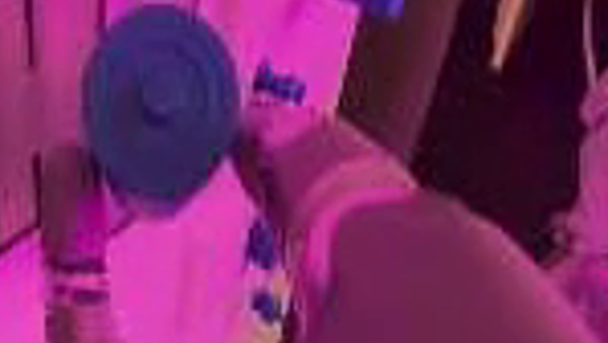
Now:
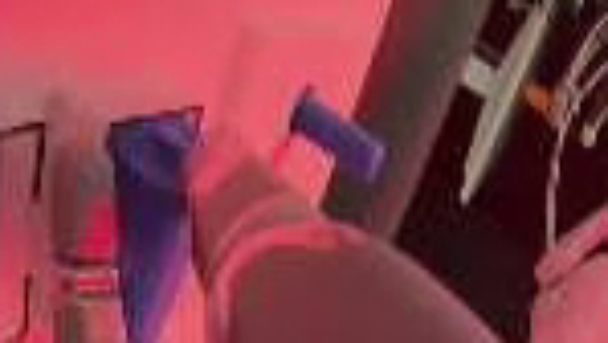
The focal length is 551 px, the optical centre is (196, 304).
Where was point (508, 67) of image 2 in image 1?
out of view
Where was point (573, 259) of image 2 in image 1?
out of view
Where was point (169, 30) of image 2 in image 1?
out of view
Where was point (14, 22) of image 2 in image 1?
out of view
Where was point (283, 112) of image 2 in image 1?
out of view
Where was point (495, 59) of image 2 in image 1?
out of view
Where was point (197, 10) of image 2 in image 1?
out of view
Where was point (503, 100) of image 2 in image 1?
out of view
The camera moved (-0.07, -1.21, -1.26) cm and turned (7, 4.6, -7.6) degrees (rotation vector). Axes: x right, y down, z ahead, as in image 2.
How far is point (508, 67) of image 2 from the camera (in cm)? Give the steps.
Same point in image 1: out of view, so can't triangulate
Depth by eye ≈ 136.4 cm
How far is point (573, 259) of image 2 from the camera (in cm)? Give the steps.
Same point in image 1: out of view, so can't triangulate
Depth by eye ≈ 34.7 cm
